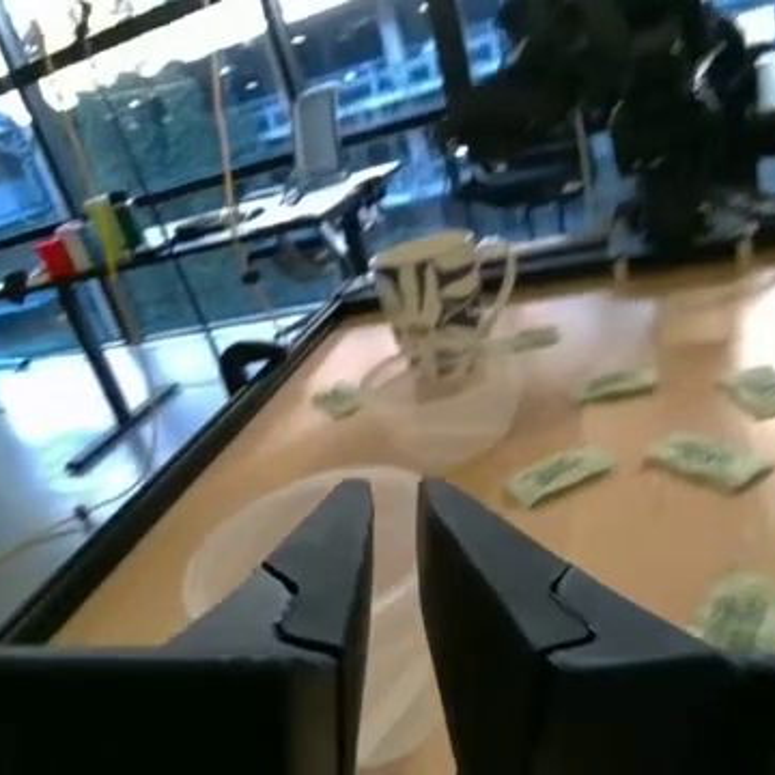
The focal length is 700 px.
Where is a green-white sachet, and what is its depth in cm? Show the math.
Location: (692, 455)
Edges: (657, 445), (759, 479)
Span in the image = sqrt((759 - 657)^2 + (479 - 445)^2) = 108 px
Actual span: about 5.8 cm
Depth = focal length * actual span / span in the image = 700 * 5.8 / 108 = 37.6 cm
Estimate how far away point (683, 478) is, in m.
0.376
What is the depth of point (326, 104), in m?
2.898
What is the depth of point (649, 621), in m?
0.062
